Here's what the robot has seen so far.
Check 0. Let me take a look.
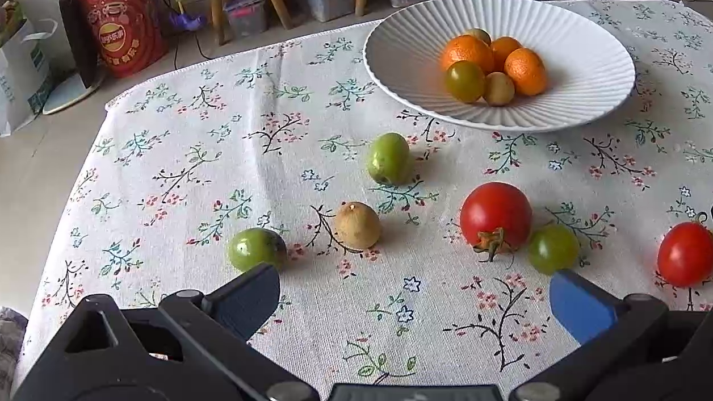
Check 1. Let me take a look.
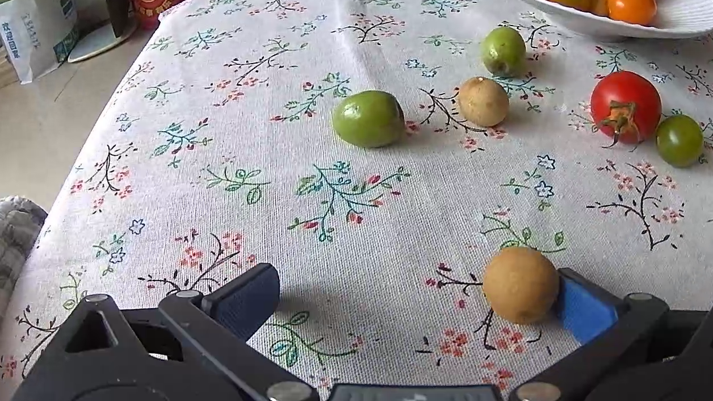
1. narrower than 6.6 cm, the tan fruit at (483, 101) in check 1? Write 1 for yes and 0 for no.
1
